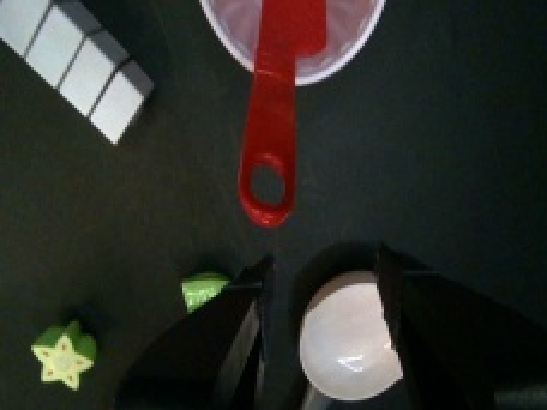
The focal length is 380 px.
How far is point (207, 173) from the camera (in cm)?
36.3
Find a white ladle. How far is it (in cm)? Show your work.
Position in the image: (349, 332)
Edge pixels: (300, 364), (394, 381)
Apparent span = sqrt((394 - 300)^2 + (381 - 364)^2) = 96 px
Actual span: about 11.0 cm
Depth = focal length * actual span / apparent span = 380 * 11.0 / 96 = 43.5 cm
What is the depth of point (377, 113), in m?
0.364
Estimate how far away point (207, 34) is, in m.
0.329
